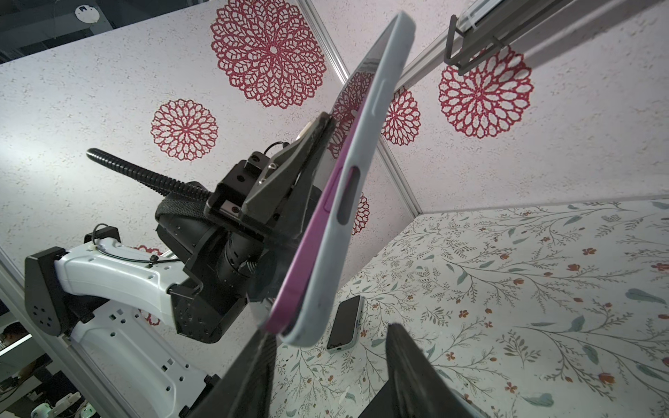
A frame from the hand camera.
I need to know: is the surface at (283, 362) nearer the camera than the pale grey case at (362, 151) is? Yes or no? No.
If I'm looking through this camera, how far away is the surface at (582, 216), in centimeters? 43.7cm.
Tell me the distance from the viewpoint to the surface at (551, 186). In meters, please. 0.538m.
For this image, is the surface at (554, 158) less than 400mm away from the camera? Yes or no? No.
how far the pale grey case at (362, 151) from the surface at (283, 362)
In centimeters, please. 64.9cm.
